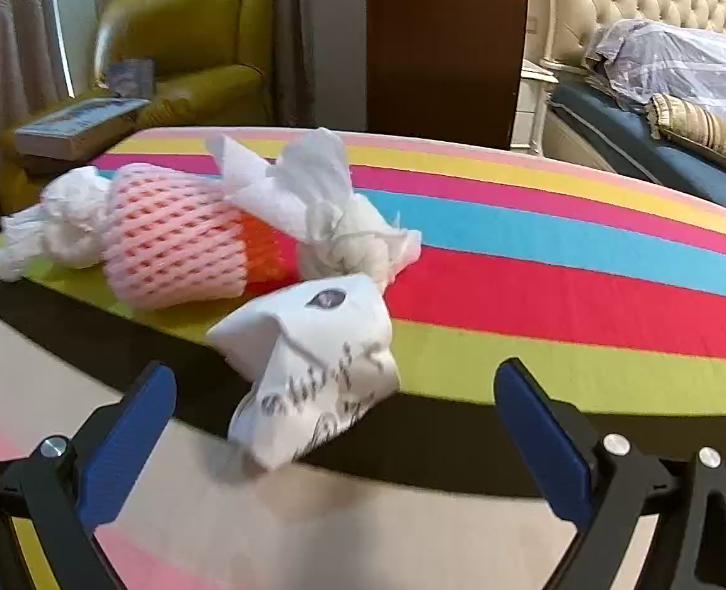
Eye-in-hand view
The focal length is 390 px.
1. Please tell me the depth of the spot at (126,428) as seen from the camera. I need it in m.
approx. 0.077 metres
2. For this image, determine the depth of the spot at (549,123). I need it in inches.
approx. 57.4 inches
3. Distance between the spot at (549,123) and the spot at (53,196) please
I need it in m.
approx. 1.778 metres
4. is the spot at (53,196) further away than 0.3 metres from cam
no
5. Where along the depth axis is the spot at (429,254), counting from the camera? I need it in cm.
approx. 23.5 centimetres
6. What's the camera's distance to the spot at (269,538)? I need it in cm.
approx. 11.9 centimetres
